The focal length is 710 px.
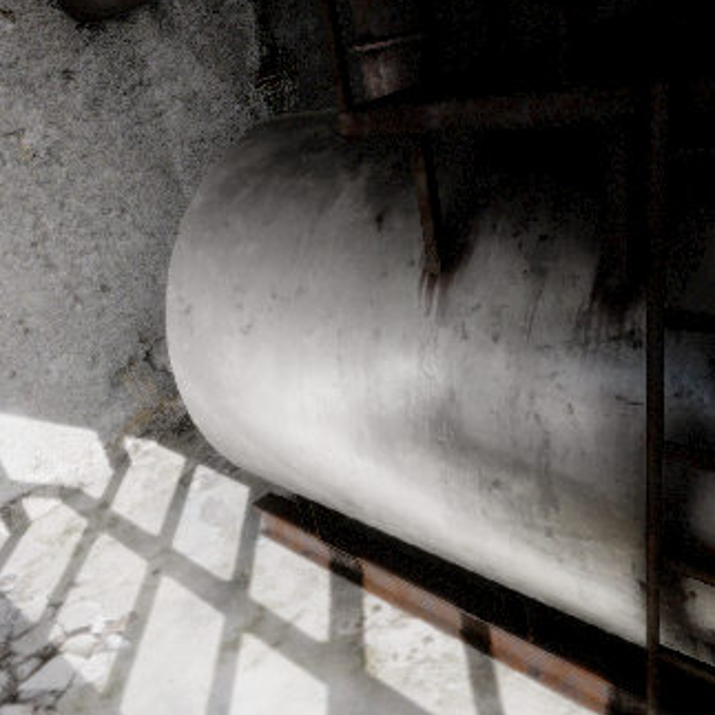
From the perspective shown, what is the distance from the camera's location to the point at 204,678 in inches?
218

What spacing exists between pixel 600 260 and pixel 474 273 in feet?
2.24

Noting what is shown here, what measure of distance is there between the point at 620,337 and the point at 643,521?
86 centimetres

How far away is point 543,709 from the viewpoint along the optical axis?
188 inches

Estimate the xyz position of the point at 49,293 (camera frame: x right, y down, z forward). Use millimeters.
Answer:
(-3462, -699, 7875)

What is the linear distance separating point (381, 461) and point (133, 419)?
5336 millimetres

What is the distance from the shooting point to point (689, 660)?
3.38 m

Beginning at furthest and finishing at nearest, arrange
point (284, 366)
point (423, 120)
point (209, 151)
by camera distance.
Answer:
point (209, 151)
point (284, 366)
point (423, 120)

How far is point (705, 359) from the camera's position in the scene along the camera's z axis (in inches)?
120

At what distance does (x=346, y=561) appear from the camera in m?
6.28

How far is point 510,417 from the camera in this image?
3.69m

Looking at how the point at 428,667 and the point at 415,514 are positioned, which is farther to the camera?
the point at 428,667

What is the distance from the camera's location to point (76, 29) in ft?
25.2

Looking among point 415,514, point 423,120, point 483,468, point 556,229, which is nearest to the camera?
point 423,120

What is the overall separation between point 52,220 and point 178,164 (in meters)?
1.77

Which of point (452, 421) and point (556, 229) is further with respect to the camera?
point (452, 421)

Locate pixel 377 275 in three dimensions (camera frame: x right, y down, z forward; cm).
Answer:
(11, -48, 431)

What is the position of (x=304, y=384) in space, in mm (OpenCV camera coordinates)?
(-366, 193, 4776)

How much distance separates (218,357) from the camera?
17.8 feet

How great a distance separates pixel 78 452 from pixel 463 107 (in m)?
6.98

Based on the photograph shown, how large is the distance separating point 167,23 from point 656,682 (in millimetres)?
8264

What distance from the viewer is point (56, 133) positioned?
7.68 meters
